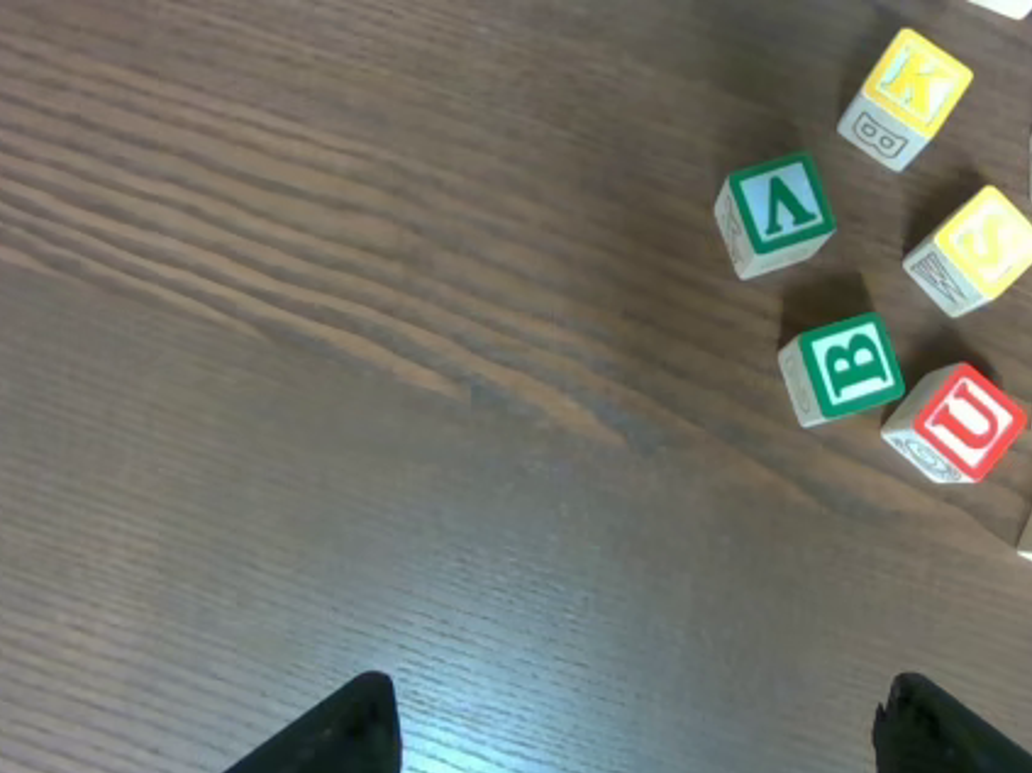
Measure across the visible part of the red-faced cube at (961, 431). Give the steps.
Real span ≈ 3.5 cm
Opposite edges: (914, 392), (997, 460)
Span in pixels = √((997 − 914)² + (460 − 392)²) = 107 px
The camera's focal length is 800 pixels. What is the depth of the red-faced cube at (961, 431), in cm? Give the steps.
Depth = focal length × real span / span in pixels = 800 × 3.5 / 107 = 26.2 cm
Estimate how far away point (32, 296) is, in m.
0.282
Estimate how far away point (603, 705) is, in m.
0.282
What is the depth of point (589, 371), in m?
0.290
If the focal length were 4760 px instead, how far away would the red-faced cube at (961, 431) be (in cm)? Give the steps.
Depth = focal length × real span / span in pixels = 4760 × 3.5 / 107 = 155.7 cm
